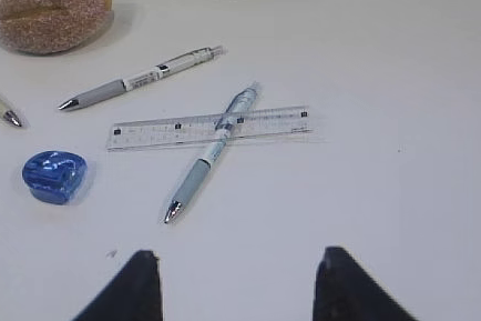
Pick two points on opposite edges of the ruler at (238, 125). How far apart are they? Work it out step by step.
Real size ≈ 15.9 cm
Endpoints: (109, 138), (309, 119)
Size in the image = √((309 - 109)² + (138 - 119)²) = 201 px
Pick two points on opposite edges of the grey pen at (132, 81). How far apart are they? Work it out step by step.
Real size ≈ 15.1 cm
Endpoints: (59, 109), (223, 47)
Size in the image = √((223 - 59)² + (109 - 47)²) = 175 px
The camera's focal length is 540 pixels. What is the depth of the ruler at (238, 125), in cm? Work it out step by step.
Distance = focal length · real size / size in the image = 540 · 15.9 / 201 = 42.7 cm
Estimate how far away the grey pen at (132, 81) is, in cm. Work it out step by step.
Distance = focal length · real size / size in the image = 540 · 15.1 / 175 = 46.6 cm
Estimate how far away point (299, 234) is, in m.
0.371
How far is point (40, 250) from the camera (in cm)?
37.1
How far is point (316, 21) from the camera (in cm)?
51.5
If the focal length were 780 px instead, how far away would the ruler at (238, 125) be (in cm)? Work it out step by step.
Distance = focal length · real size / size in the image = 780 · 15.9 / 201 = 61.7 cm
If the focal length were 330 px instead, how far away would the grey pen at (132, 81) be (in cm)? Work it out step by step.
Distance = focal length · real size / size in the image = 330 · 15.1 / 175 = 28.5 cm
